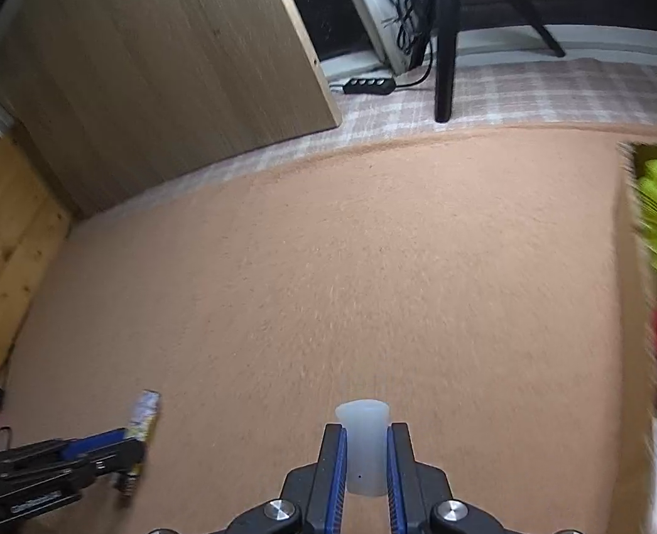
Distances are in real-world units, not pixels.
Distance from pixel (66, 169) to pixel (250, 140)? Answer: Approximately 39.5 centimeters
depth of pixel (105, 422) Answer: Approximately 28.4 centimeters
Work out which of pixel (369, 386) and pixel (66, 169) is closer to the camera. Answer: Pixel (369, 386)
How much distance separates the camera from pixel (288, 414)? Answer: Approximately 21.1 centimeters
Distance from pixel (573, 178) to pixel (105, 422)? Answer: Approximately 41.8 centimeters
